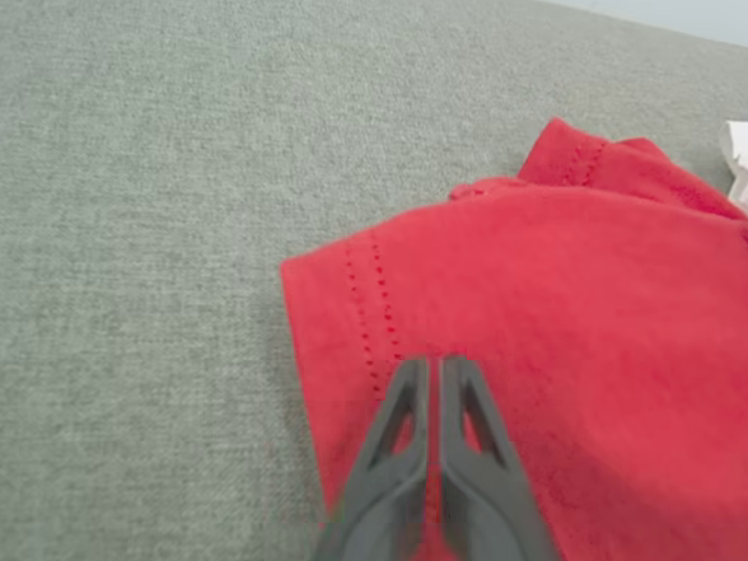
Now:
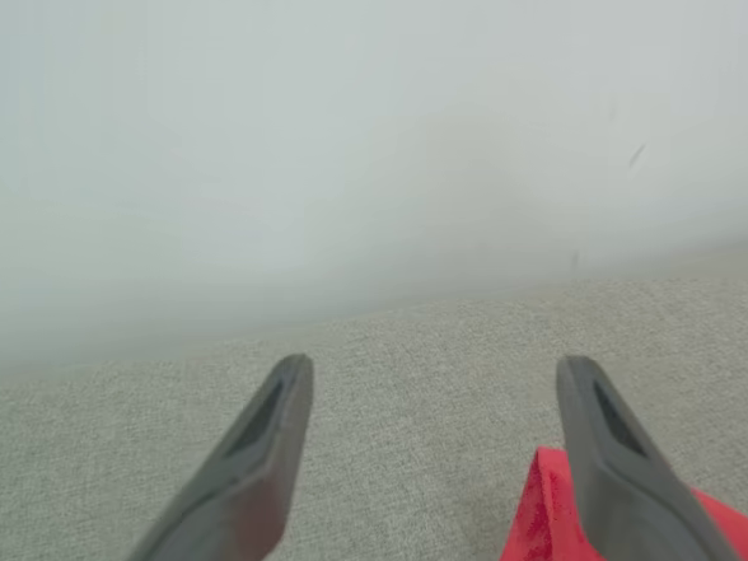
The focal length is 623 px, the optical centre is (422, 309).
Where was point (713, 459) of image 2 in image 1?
[605, 103]
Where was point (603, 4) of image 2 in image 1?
out of view
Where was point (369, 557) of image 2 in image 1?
[212, 44]
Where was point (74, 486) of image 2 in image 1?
out of view
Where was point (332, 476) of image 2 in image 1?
out of view
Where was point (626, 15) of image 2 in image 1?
out of view
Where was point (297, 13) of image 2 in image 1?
out of view
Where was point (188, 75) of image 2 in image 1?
out of view
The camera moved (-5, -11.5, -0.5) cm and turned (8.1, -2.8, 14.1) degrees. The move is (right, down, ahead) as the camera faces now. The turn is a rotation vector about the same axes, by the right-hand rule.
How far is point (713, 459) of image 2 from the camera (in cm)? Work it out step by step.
Same point in image 1: (605, 103)
Lens distortion: small
With the camera's turn undone = (605, 103) rotated by (-8.1, 2.8, -14.1) degrees = (586, 154)
Parallax in y = 154 - 459 = -305 px
Pixels from centre = 154 - 309 = -155 px
Depth = (focal length · move down - pixels from centre · move ahead) / parallax = (623 · (-11.5) - (-155) · (-0.5)) / (-305) = (-7164.5 - 77.5) / (-305) = -7242 / (-305) = 23.7 cm
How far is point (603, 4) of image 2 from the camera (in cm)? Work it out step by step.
Same point in image 1: out of view, so can't triangulate
Depth by eye ≈ 37.9 cm
